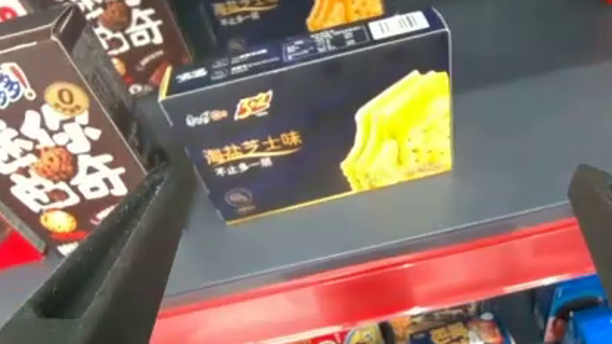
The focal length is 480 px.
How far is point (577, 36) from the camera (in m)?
0.407
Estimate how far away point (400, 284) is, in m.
0.302
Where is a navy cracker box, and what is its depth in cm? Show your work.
Location: (308, 118)
Endpoints: (184, 147), (449, 86)
Size in the image = √((449 − 184)² + (147 − 86)²) = 272 px
Actual size ≈ 16.2 cm
Depth = focal length × actual size / size in the image = 480 × 16.2 / 272 = 28.6 cm
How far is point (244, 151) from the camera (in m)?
0.296
